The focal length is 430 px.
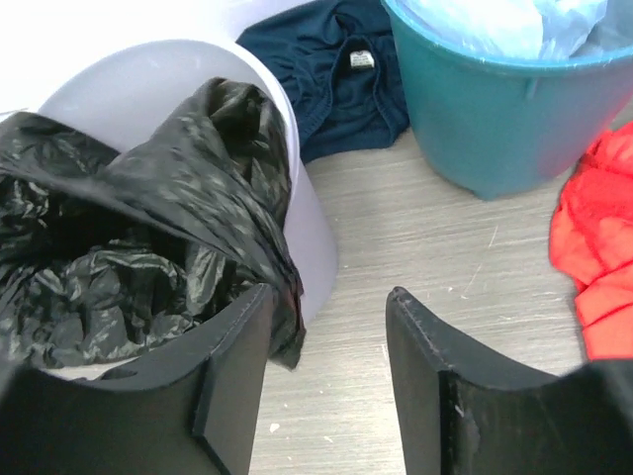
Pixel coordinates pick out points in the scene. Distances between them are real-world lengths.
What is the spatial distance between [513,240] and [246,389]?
454 millimetres

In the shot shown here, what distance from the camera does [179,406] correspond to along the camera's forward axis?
6.3 centimetres

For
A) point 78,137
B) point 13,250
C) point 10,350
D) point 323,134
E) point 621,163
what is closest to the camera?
point 10,350

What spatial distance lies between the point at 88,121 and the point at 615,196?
0.512 meters

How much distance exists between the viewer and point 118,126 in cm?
39.6

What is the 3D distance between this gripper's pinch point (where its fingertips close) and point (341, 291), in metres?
0.376

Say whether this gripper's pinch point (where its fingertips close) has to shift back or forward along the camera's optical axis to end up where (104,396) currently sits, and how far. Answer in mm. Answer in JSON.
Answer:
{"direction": "back", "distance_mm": 104}

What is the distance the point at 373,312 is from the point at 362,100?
0.273 metres

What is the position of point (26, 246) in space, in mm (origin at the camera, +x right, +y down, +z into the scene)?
(-215, 7, 323)

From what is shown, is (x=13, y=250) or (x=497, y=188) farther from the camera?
(x=497, y=188)

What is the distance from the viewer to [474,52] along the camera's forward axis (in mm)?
266

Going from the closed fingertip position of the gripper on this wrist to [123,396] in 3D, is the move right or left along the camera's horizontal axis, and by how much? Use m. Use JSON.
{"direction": "left", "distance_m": 0.025}

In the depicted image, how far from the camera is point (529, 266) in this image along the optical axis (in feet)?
1.555

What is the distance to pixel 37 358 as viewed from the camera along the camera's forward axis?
27.5 cm

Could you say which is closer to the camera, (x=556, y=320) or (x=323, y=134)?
(x=556, y=320)

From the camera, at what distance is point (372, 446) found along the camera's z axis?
1.505ft

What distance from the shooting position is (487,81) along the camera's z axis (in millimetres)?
286

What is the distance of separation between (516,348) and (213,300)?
0.363 m

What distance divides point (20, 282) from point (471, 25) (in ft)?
1.167

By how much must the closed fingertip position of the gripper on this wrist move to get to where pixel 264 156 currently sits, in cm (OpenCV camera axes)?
(-3.2, -6.5, 9.1)

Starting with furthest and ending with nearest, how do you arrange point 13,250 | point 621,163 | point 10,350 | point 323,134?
point 323,134, point 621,163, point 13,250, point 10,350

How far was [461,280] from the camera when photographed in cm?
48.9

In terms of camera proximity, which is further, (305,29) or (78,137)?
(305,29)

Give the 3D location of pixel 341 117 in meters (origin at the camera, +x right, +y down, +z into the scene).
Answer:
(0.033, -0.156, 0.556)

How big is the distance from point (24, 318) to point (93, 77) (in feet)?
0.657

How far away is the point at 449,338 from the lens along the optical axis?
0.307 feet

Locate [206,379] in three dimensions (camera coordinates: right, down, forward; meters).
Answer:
(-0.020, 0.026, 0.077)
